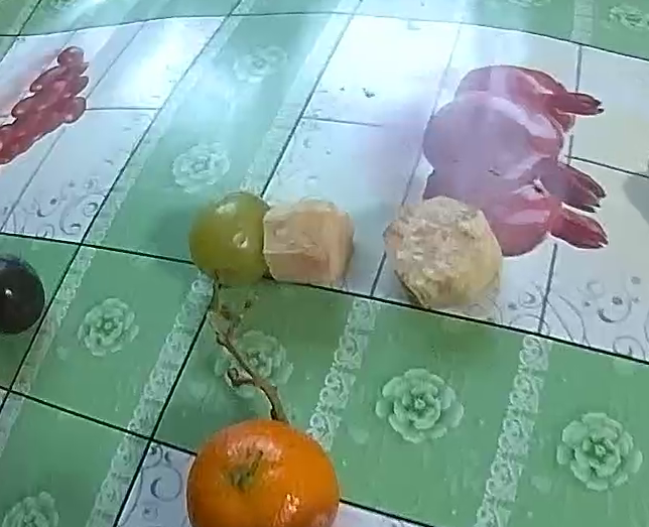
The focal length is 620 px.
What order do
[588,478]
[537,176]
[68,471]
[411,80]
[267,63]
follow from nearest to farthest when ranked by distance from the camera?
[588,478] → [68,471] → [537,176] → [411,80] → [267,63]

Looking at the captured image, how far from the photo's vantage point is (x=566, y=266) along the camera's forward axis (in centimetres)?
17.6

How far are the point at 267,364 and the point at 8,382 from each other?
9.4cm

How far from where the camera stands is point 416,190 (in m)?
0.201

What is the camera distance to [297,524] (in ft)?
0.415

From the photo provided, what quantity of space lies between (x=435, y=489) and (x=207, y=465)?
58mm

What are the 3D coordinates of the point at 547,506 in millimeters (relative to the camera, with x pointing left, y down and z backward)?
(-57, 58, -140)

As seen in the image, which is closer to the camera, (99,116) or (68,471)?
(68,471)

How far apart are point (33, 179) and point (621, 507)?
247mm

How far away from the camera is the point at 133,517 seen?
15.7cm

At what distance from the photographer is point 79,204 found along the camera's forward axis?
0.229 m

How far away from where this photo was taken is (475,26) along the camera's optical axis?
9.64 inches

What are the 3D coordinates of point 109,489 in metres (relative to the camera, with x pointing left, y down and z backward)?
(0.062, 0.064, -0.163)

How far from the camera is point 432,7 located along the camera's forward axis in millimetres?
257

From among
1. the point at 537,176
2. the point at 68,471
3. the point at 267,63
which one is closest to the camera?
the point at 68,471

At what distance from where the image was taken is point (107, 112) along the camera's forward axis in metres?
0.258

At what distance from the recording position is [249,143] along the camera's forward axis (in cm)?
22.7

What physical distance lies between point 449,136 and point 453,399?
0.315ft

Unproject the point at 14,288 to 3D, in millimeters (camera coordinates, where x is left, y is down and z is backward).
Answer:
(102, 5, -189)

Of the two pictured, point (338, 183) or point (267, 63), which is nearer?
point (338, 183)

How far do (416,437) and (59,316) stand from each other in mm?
127

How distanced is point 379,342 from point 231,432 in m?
0.053
